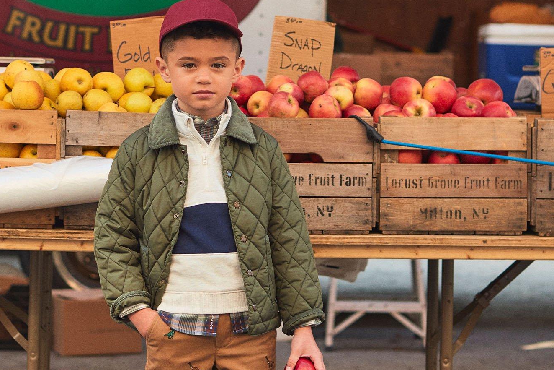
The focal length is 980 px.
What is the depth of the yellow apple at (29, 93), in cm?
345.5
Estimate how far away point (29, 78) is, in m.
3.568
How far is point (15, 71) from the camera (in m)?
3.664
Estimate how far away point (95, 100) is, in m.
3.564
